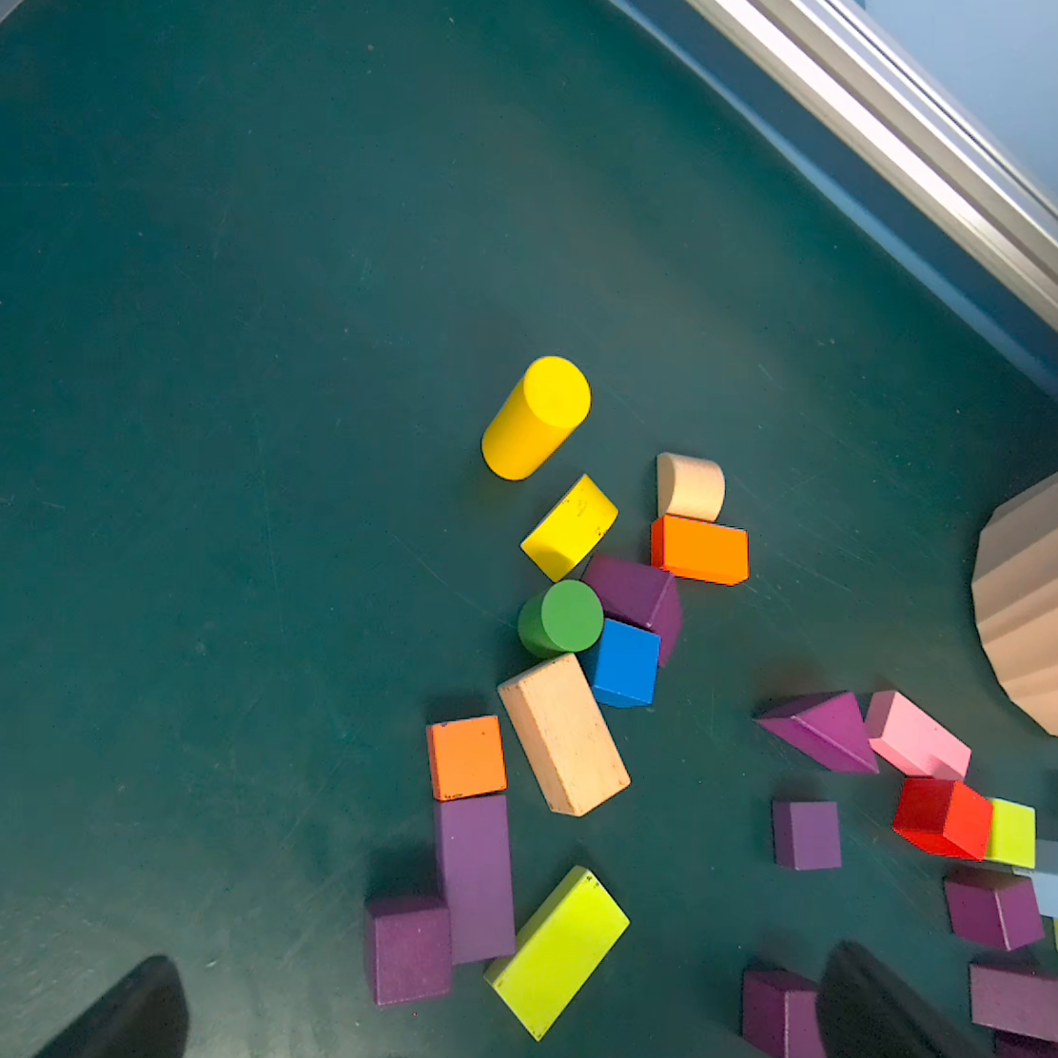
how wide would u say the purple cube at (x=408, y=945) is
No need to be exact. 0.03m.
